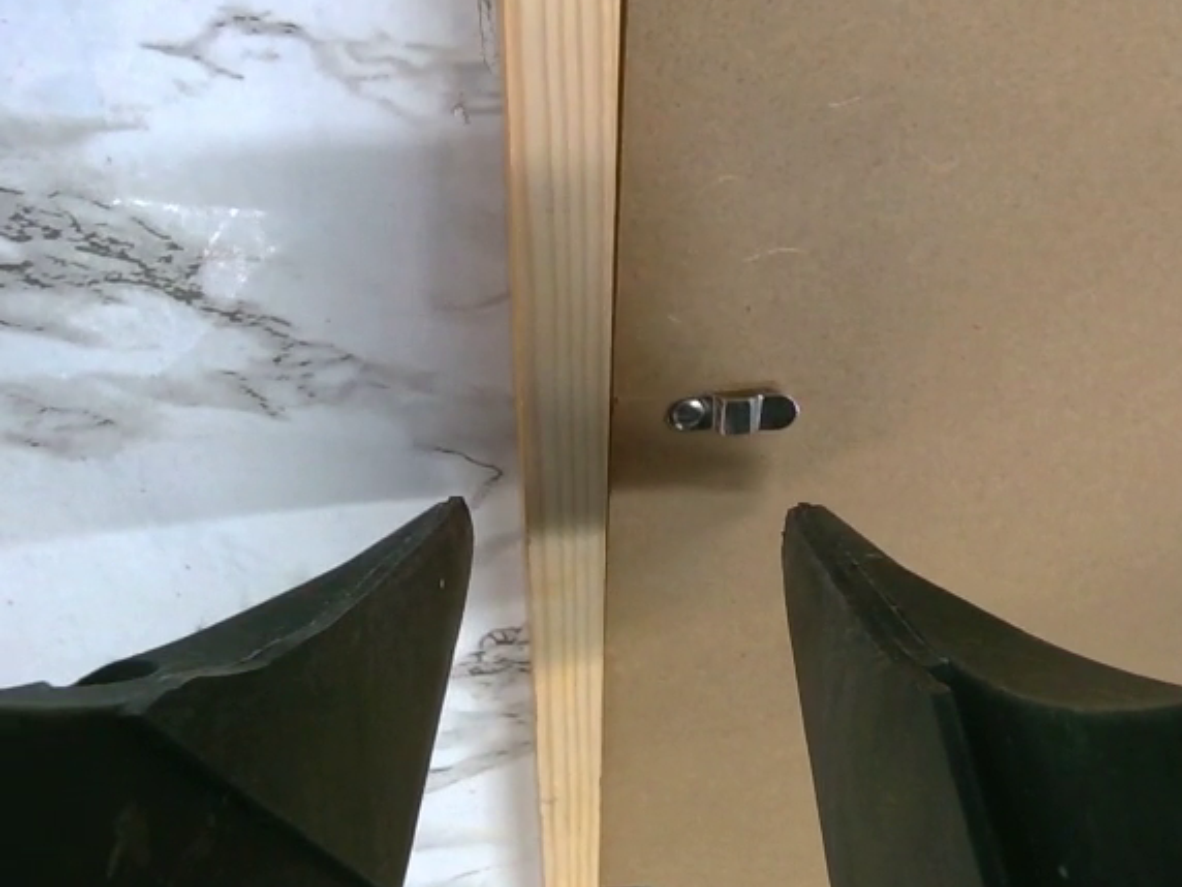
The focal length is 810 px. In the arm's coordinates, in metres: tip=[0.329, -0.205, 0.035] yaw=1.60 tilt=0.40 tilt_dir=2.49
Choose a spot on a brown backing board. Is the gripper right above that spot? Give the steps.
Brown backing board: pixel (972, 180)
Where the gripper would land: (614, 477)
Gap right in the image ≈ 0.066 m
Gap up in the image ≈ 0.056 m
Image right, in the arm's axes = (cos(yaw), sin(yaw)) = (cos(1.60), sin(1.60)) = (-0.029, 1.000)
Image up, in the arm's axes = (-sin(yaw), cos(yaw)) = (-1.000, -0.029)
Move = gap right * image right + gap up * image up = 0.066 * (-0.029, 1.000) + 0.056 * (-1.000, -0.029) = (-0.058, 0.064) m
Goal = tip + move = (0.329, -0.205) + (-0.058, 0.064) = (0.271, -0.141) m
Distance to move = sqrt((-0.058)^2 + 0.064^2) = 0.086 m
Lined up (within 0.02 m)? 0.086 >= 0.02, so no
